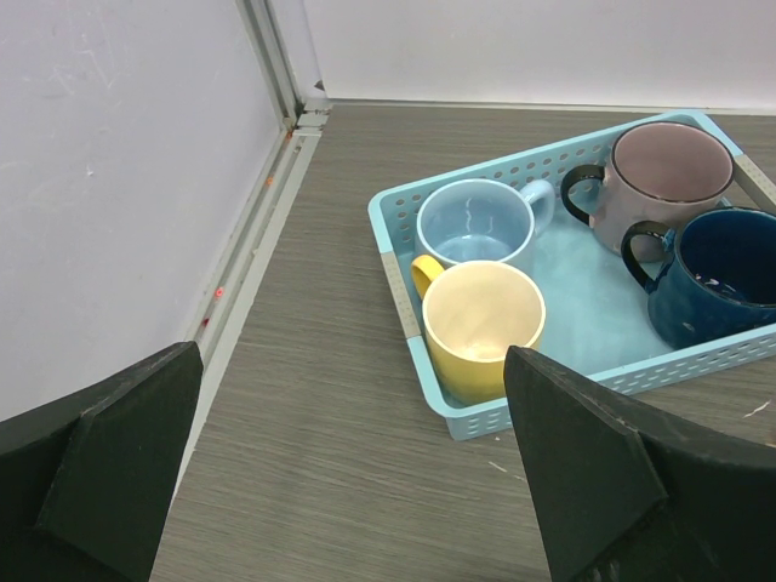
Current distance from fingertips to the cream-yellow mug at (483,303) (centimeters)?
24.0 cm in a straight line.
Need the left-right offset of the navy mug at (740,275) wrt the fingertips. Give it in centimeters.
Just about 29.9 cm right.
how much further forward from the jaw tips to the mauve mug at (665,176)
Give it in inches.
Looks like 10.0 in.
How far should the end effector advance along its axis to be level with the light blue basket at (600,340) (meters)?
Around 0.164 m to go.
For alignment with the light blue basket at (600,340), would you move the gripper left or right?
right
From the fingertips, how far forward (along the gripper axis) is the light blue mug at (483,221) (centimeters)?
The light blue mug at (483,221): 25.2 cm.
